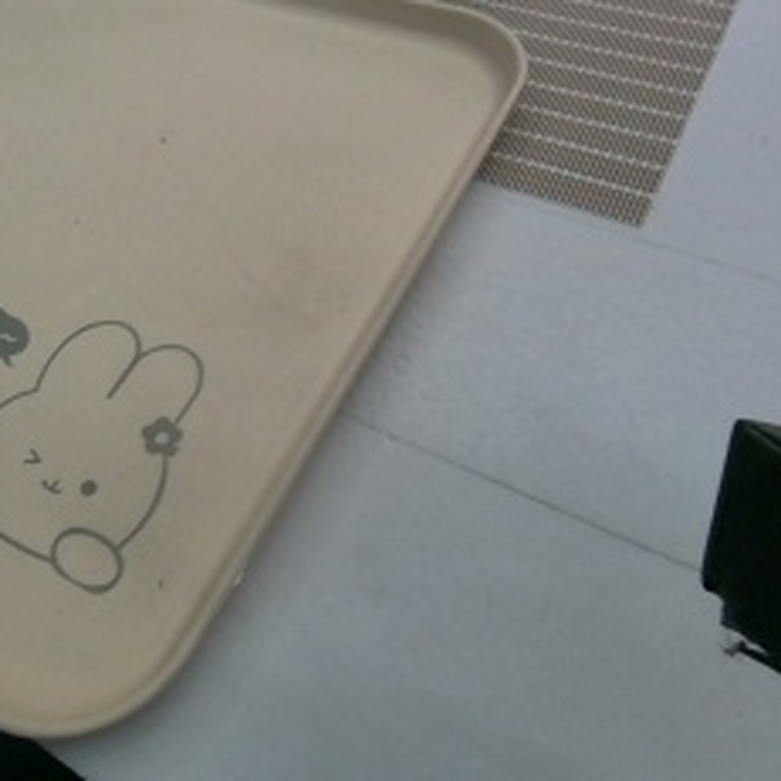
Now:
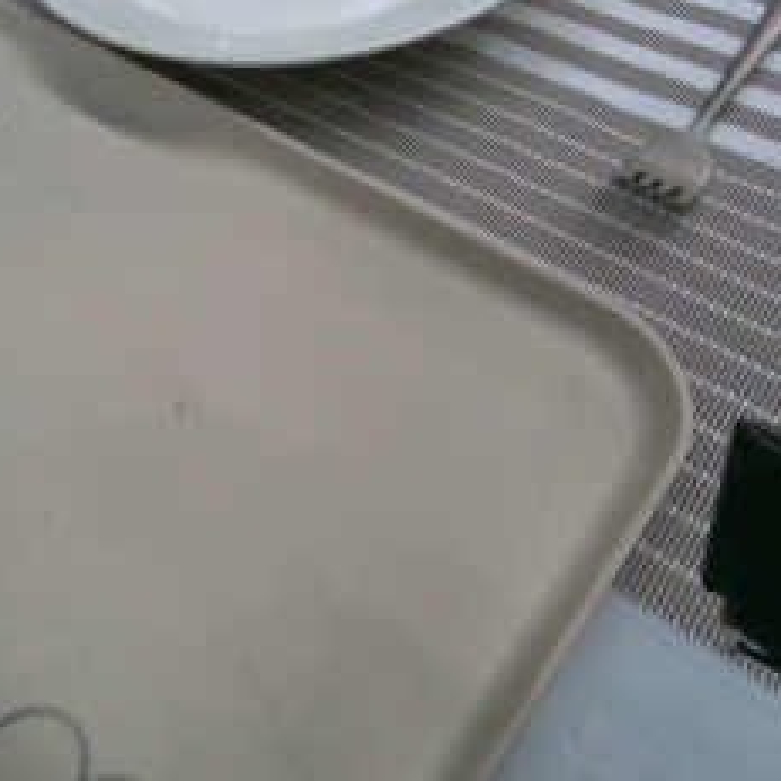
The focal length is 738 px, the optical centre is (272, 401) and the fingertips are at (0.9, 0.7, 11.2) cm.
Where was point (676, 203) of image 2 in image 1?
out of view
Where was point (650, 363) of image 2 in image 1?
[499, 44]
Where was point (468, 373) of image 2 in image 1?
[370, 82]
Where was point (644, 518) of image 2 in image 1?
[490, 138]
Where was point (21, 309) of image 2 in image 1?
[28, 104]
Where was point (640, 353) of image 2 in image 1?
[491, 40]
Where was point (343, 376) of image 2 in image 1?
[280, 101]
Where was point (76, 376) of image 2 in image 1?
[80, 135]
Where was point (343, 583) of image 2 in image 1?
[301, 212]
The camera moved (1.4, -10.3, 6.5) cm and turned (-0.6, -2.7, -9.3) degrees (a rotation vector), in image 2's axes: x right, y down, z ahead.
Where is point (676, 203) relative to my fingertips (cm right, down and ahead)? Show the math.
Same point in image 1: out of view, so can't triangulate
Estimated depth ~ 22.1 cm
Right of the camera = (x - centre x) * depth / focal length = (676 - 272) * 22.1 / 738 = 12.1 cm
Down from the camera = (y - centre y) * depth / focal length = (203 - 401) * 22.1 / 738 = -5.9 cm
Offset = (right, down, depth) - fingertips = (12.1, -5.9, 22.1) - (0.9, 0.7, 11.2) = (11.2, -6.6, 10.9) cm
Would closing now pinch that exact spot? no
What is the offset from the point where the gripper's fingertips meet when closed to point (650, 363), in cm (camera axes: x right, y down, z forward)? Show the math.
Same point in image 1: (499, 44)
Lens distortion: small
With the camera's turn undone = (499, 44) rotated by (0.6, 2.7, 9.3) degrees = (596, 73)
Shift in y = 73 - 363 = -290 px
Pixels from centre = 73 - 401 = -328 px
Depth = (focal length * move down - pixels from centre * move ahead) / shift = (738 * (-10.3) - (-328) * 6.5) / (-290) = (-7601.4 - (-2132)) / (-290) = -5469.4 / (-290) = 18.9 cm
Right of the camera = (x - centre x) * depth / focal length = (650 - 272) * 18.9 / 738 = 9.7 cm
Down from the camera = (y - centre y) * depth / focal length = (363 - 401) * 18.9 / 738 = -1.0 cm
Offset = (right, down, depth) - fingertips = (9.7, -1.0, 18.9) - (0.9, 0.7, 11.2) = (8.8, -1.7, 7.7) cm
Would closing now pinch that exact spot? no
